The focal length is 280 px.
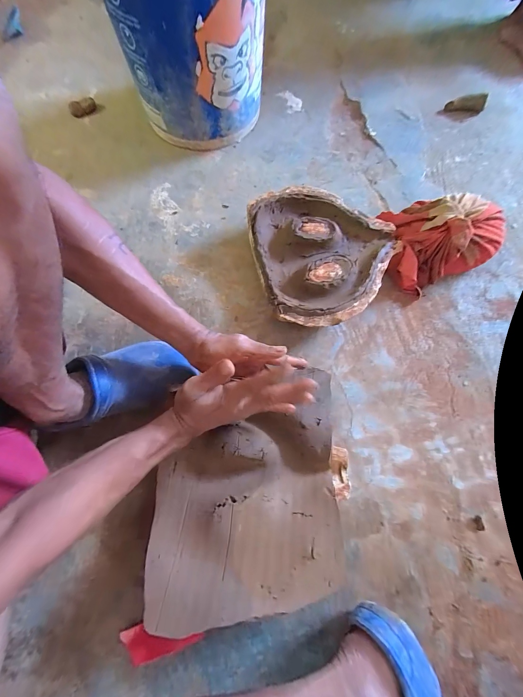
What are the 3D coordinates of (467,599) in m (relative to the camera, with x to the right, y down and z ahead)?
(0.296, 0.361, 0.397)

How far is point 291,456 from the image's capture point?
41.3 cm

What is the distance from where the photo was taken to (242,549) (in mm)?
357

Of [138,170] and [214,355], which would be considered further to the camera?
[138,170]

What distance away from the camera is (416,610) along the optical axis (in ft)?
1.304

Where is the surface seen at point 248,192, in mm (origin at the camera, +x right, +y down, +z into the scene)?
(-29, -336, 595)

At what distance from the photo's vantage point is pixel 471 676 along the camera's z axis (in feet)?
1.222

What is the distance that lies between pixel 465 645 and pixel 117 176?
1016 mm

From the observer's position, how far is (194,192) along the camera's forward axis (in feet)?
1.941

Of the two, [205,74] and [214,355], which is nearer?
[214,355]

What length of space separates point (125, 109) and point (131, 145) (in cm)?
9.9

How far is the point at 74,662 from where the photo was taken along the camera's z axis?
0.378m

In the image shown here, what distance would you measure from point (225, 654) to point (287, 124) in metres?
0.991

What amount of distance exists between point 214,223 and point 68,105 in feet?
1.597

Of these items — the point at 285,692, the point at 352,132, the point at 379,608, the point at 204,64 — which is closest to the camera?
the point at 285,692

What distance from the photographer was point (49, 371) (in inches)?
12.20

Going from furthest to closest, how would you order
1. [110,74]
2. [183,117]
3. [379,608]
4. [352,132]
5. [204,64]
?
[110,74] > [352,132] > [183,117] > [204,64] > [379,608]

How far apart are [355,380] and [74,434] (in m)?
0.483

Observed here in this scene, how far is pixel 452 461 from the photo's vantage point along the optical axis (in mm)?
451

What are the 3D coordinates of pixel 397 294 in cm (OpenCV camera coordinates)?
(26.7, -10.6, 53.9)

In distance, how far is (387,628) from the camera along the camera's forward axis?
1.096 feet

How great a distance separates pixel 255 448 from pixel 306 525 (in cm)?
11.9

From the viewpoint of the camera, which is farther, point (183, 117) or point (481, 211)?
point (183, 117)
